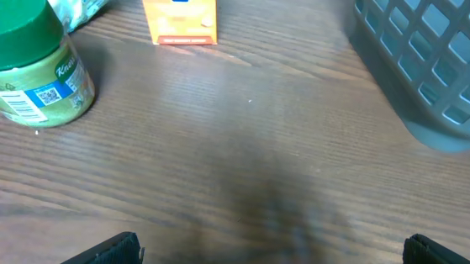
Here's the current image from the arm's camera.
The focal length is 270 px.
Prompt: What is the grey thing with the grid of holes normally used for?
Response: Holding or carrying items

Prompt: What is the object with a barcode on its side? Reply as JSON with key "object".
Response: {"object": "jar"}

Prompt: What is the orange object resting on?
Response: The orange object is resting on a wooden surface.

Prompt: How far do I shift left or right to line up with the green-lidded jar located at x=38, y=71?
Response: 6.1 inches to the left

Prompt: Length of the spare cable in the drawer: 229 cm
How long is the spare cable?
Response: The spare cable is 229 cm long.

